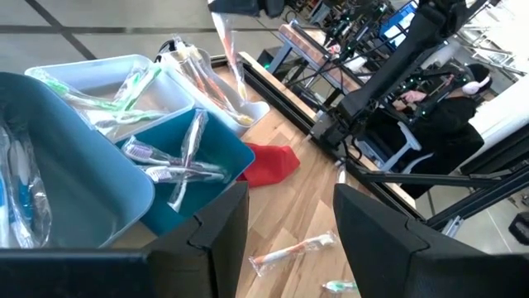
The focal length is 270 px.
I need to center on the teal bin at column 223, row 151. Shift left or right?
left
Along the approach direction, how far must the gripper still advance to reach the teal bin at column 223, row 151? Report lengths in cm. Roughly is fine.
33 centimeters
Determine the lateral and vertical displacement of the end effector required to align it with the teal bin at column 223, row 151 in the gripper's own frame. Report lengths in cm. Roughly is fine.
8 centimeters left and 10 centimeters down
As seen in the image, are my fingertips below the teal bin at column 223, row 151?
yes
